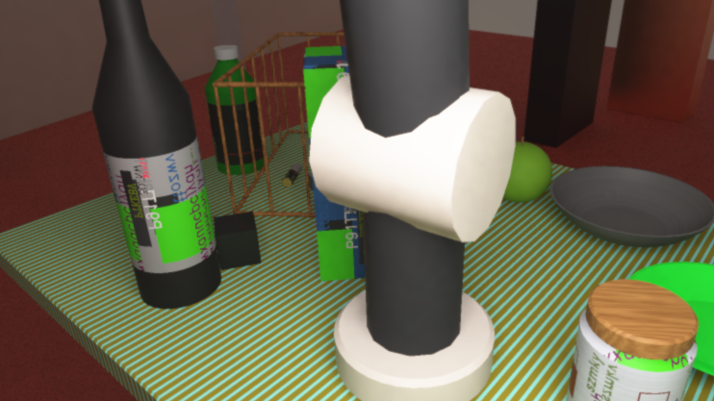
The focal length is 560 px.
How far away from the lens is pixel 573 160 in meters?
2.562

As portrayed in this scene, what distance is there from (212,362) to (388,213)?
0.211 metres

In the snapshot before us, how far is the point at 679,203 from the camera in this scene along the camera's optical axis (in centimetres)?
61.7

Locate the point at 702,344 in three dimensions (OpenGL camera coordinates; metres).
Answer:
(0.280, -0.117, -0.440)

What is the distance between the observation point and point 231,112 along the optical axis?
740 millimetres

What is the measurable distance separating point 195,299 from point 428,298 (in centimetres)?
24.7

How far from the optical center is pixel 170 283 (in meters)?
0.509

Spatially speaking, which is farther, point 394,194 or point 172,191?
point 172,191

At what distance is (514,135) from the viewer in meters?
0.368

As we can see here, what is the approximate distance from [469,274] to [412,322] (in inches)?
6.91

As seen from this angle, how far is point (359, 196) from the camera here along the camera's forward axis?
1.161 ft

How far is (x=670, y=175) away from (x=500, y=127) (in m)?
2.405

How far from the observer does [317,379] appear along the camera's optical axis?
1.428 ft

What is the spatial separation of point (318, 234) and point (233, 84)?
197 millimetres

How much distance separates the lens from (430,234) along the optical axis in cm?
35.6

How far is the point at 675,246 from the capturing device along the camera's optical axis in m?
0.575

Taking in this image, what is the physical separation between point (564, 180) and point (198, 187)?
1.370 feet

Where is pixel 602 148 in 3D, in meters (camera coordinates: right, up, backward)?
(1.208, 0.255, -2.672)

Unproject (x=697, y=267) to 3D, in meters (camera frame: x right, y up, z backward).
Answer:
(0.317, -0.063, -0.505)
